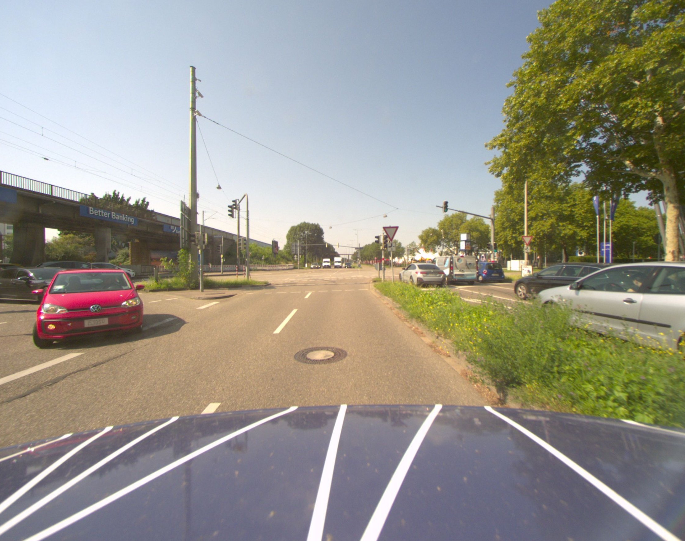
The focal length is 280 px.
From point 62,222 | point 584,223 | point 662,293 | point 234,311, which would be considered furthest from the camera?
point 584,223

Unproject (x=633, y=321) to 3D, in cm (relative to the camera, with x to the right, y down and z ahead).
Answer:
(436, 76, 420)

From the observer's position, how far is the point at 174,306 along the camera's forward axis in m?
11.0

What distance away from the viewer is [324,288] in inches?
666

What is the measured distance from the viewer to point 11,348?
19.6ft

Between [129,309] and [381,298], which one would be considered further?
[381,298]

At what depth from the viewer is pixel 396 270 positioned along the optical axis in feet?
132

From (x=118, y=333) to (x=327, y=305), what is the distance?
625cm

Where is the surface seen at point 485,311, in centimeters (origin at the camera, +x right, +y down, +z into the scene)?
(328, 94, 645)

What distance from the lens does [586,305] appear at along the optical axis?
498 cm

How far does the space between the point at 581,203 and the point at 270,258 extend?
5334cm

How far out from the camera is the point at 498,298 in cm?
1225

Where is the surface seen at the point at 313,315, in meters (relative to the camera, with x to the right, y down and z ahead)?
(-0.88, 1.38, 8.54)

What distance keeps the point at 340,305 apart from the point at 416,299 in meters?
3.05

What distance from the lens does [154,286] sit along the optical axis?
15.3 meters

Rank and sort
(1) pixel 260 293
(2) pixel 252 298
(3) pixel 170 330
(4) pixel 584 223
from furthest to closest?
(4) pixel 584 223 → (1) pixel 260 293 → (2) pixel 252 298 → (3) pixel 170 330

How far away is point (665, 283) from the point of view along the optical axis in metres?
4.05

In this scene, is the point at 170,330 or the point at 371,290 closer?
the point at 170,330

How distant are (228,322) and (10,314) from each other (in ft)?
27.9

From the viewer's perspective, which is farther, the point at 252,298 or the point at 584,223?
the point at 584,223

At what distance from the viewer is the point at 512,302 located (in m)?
10.9

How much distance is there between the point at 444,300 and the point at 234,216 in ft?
70.8

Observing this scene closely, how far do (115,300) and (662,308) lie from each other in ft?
31.7
